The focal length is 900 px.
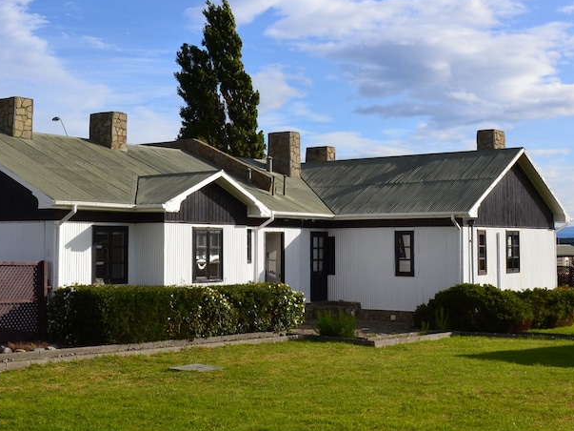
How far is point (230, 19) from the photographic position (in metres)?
43.0

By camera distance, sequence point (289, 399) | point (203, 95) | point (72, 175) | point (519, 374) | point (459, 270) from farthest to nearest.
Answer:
point (203, 95) → point (459, 270) → point (72, 175) → point (519, 374) → point (289, 399)

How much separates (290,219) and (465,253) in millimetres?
5151

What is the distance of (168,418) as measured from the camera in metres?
11.1

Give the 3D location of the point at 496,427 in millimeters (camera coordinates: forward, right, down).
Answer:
(10781, 2435, 2458)

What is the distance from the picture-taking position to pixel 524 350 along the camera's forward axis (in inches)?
783

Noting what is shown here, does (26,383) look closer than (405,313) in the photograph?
Yes

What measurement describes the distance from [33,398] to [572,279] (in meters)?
33.8

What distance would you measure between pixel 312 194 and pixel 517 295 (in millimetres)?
8222

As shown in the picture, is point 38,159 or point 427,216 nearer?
point 38,159

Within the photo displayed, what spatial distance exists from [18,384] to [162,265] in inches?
301

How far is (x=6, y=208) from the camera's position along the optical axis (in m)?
20.6

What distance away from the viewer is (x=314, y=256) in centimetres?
2825

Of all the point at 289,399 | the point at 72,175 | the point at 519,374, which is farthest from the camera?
the point at 72,175

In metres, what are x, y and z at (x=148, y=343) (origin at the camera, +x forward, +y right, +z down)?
(19.01, -2.91, 2.68)

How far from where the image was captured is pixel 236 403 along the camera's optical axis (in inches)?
478

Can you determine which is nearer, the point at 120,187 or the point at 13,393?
the point at 13,393

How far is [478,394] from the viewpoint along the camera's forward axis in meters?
13.2

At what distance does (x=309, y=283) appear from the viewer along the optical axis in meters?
27.8

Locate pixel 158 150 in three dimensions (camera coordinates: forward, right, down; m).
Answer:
(28.07, -4.06, -2.06)

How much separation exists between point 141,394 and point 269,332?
926 centimetres

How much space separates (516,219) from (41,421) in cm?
2110

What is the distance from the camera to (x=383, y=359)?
57.6 feet
